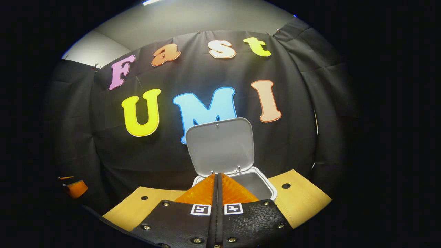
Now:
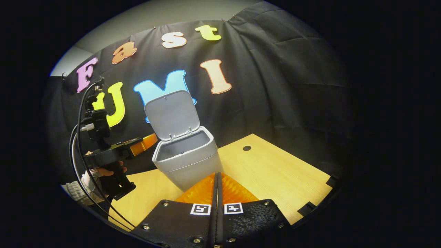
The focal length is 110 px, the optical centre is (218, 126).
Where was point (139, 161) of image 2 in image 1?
[162, 178]
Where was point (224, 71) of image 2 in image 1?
[275, 96]
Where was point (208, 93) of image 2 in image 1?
[257, 121]
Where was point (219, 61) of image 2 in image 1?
[271, 83]
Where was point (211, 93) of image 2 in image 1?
[260, 121]
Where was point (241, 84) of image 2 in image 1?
[291, 113]
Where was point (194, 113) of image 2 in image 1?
[249, 150]
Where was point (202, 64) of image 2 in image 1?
[253, 84]
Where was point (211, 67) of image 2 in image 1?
[263, 89]
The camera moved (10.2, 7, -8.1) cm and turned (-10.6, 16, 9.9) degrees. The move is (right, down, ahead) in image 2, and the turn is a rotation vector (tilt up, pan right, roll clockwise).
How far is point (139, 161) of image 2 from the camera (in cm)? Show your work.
Match in image 1: (162, 178)
Lens distortion: too large to triangulate
Depth ≈ 60.2 cm
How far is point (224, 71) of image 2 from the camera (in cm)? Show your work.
Match in image 1: (275, 96)
Lens distortion: too large to triangulate
Depth ≈ 70.6 cm
